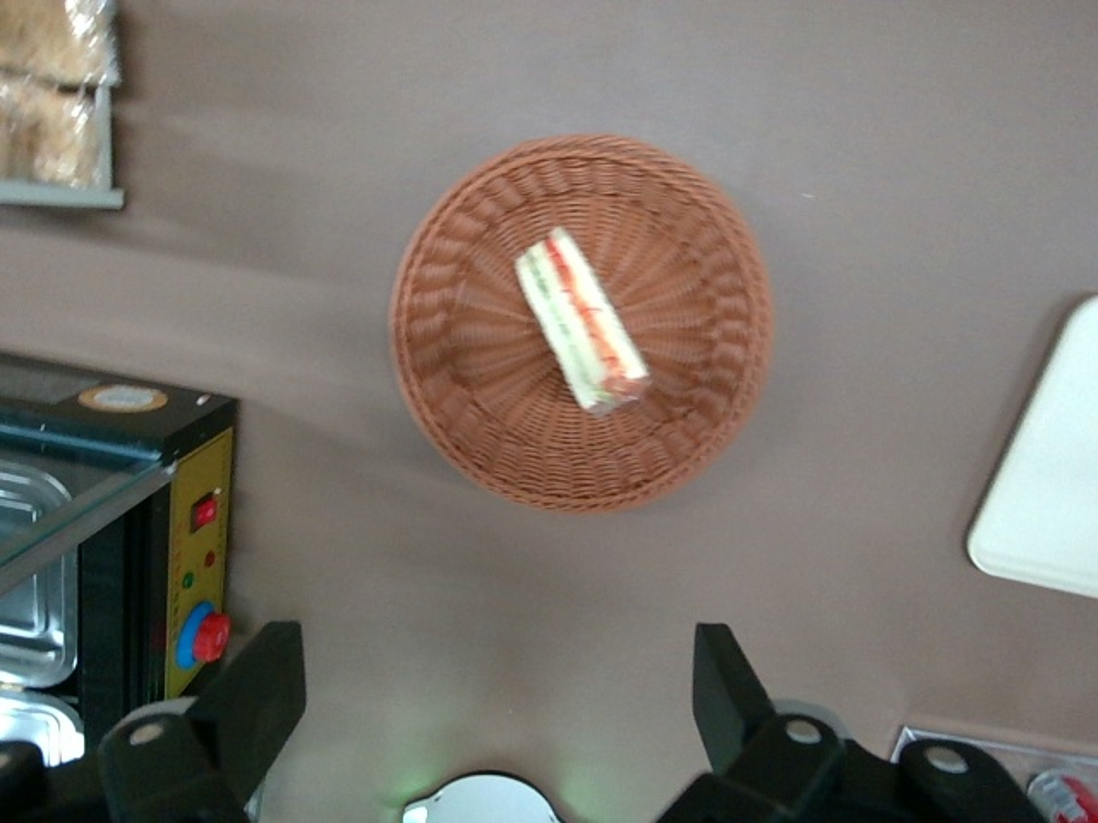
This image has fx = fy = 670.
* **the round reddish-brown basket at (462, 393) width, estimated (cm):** 28.9
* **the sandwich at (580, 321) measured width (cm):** 5.1
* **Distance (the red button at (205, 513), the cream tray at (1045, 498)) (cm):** 73.8
